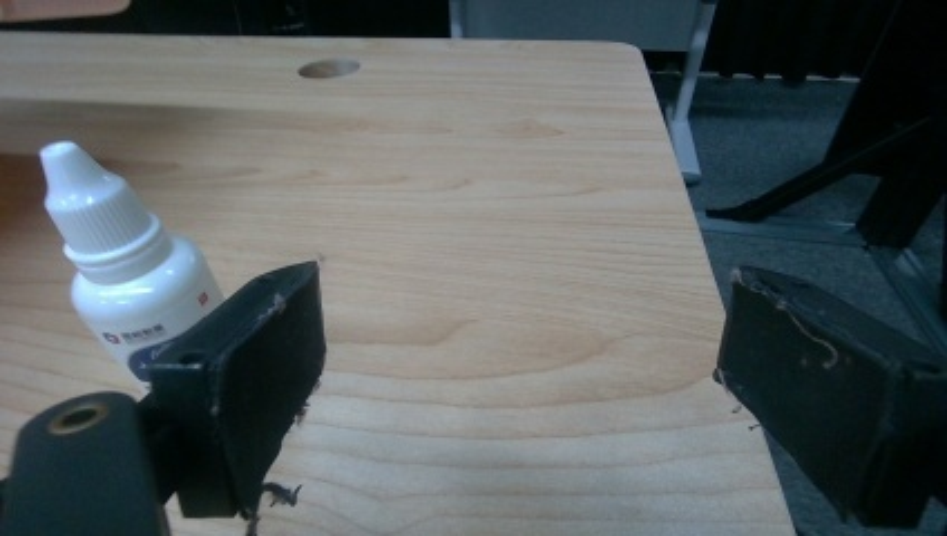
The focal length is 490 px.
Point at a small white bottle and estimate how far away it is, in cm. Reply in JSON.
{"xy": [146, 291], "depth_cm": 12.0}
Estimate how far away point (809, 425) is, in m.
0.074
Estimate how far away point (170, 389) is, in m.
0.062
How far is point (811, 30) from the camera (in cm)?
168.3
